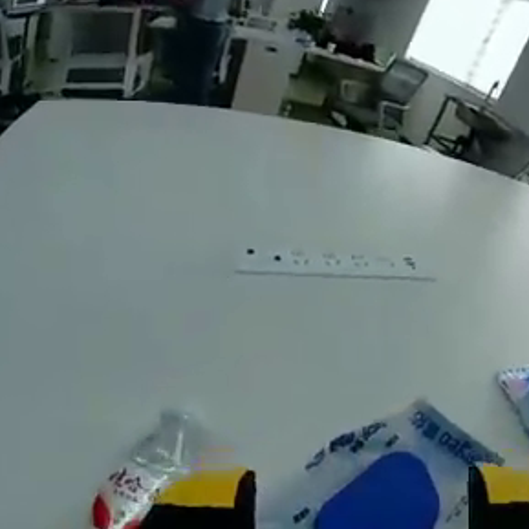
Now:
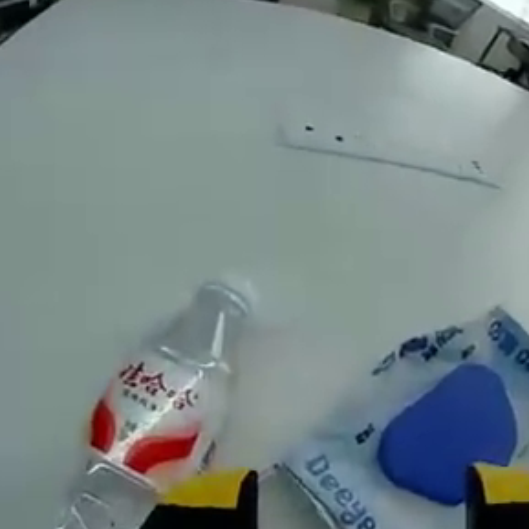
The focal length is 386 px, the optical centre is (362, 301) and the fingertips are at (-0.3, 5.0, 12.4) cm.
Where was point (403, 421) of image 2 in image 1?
[335, 504]
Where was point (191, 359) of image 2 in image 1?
[158, 465]
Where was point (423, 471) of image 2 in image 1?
out of view
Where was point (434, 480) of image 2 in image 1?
out of view
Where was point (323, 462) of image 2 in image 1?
out of view
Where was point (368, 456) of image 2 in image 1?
out of view
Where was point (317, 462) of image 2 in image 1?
out of view
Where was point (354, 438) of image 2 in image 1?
[291, 518]
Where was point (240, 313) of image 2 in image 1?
[194, 431]
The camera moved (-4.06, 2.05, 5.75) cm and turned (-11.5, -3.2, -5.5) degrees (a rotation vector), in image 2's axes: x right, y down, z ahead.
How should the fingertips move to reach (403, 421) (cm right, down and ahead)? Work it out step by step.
Match in image 1: (335, 504)
Lens distortion: too large to triangulate
Estimated depth ≈ 21.4 cm
Right of the camera ≈ 2.4 cm
Down from the camera ≈ 6.9 cm
From the fingertips = (right, down, depth) − fingertips = (2.4, 6.9, 21.4) − (-0.3, 5.0, 12.4) = (2.7, 1.9, 9.0) cm
Between the fingers? no
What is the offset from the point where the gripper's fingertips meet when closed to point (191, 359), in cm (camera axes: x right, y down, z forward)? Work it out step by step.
Match in image 1: (158, 465)
Lens distortion: too large to triangulate
Estimated depth ≈ 14.6 cm
Right of the camera ≈ -7.0 cm
Down from the camera ≈ 2.4 cm
From the fingertips = (right, down, depth) − fingertips = (-7.0, 2.4, 14.6) − (-0.3, 5.0, 12.4) = (-6.7, -2.6, 2.2) cm
Between the fingers? no
